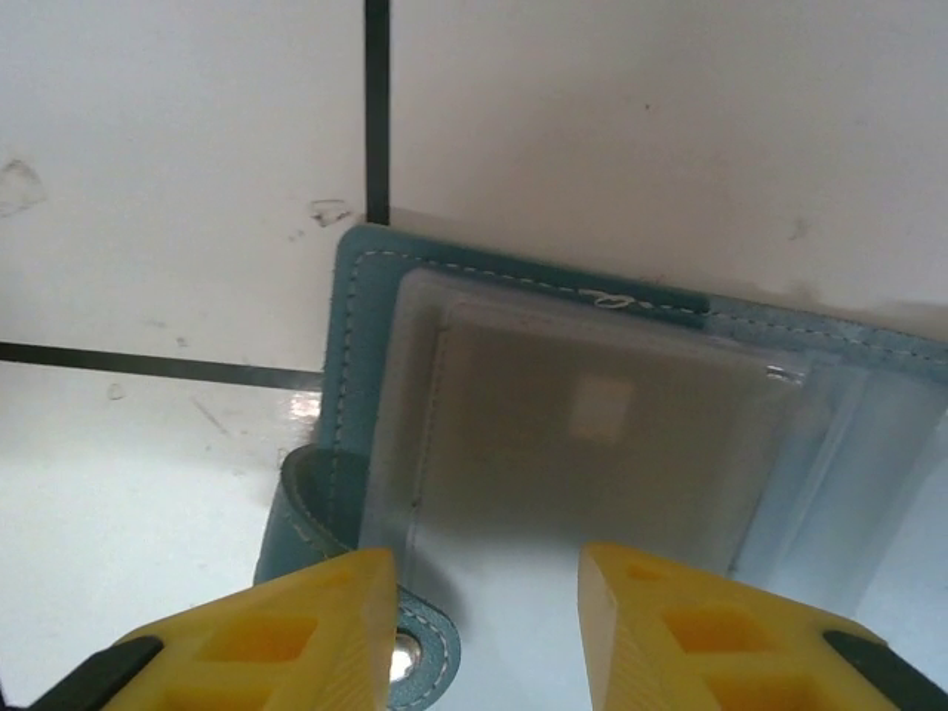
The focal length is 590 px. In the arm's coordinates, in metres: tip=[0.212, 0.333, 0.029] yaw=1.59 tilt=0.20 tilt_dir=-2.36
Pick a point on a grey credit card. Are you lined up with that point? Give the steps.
Grey credit card: at (593, 446)
Going straight down, the gripper lands at: (493, 540)
Offset right in the picture ≈ 0.016 m
Offset up in the picture ≈ 0.020 m
Picture right, in the arm's axes = (cos(yaw), sin(yaw)) = (cos(1.59), sin(1.59)) = (-0.019, 1.000)
Picture up, in the arm's axes = (-sin(yaw), cos(yaw)) = (-1.000, -0.019)
Move = offset right × picture right + offset up × picture up = 0.016 × (-0.019, 1.000) + 0.020 × (-1.000, -0.019) = (-0.020, 0.016) m
Target = tip + move = (0.212, 0.333) + (-0.020, 0.016) = (0.192, 0.349) m
Distance to move = √((-0.020)² + 0.016²) = 0.026 m
Lined up (within 0.02 m)? 0.026 ≥ 0.02, so no
